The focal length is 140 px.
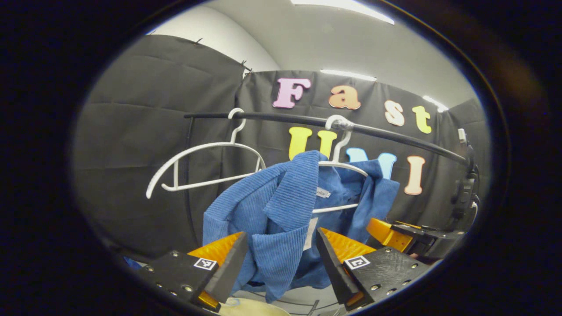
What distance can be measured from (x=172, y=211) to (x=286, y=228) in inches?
36.88

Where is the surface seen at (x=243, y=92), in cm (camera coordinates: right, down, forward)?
(-33.7, -68.6, 109.0)

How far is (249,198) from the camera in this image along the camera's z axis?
186 mm

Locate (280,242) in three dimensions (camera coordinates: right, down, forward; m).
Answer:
(0.000, 0.124, 0.156)

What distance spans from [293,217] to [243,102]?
1.17 metres

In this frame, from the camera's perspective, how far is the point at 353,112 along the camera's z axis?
2.811 feet

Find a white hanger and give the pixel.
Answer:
[344, 165]

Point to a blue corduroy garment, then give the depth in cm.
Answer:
(281, 197), 17.6 cm

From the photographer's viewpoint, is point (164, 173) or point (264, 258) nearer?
point (264, 258)

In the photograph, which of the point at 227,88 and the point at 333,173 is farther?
the point at 227,88

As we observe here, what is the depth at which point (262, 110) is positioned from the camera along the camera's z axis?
1.06 metres

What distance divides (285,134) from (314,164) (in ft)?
2.84

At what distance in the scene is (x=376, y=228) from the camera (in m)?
0.15

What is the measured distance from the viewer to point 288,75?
103.2 centimetres

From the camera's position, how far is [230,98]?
3.492ft

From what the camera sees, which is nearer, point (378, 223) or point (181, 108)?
point (378, 223)

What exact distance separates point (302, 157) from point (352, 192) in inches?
7.53

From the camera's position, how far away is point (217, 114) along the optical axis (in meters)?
0.33

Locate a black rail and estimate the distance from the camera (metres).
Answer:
(395, 136), 0.183 metres

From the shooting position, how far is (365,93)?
82.2cm
